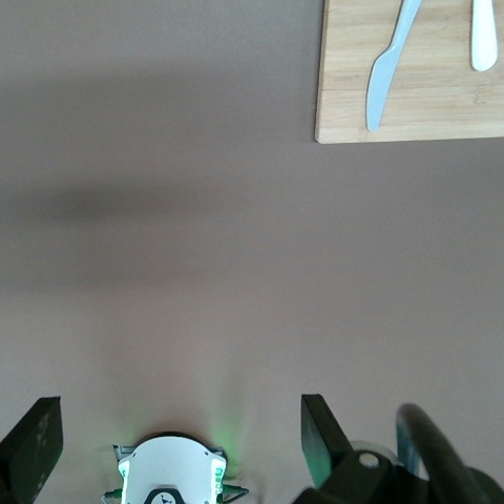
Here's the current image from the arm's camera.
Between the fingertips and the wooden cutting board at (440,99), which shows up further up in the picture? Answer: The wooden cutting board at (440,99).
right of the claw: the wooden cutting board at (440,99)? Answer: Yep.
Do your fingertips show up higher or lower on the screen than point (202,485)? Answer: Higher.
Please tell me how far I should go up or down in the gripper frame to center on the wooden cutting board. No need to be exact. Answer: Up: 192 mm.
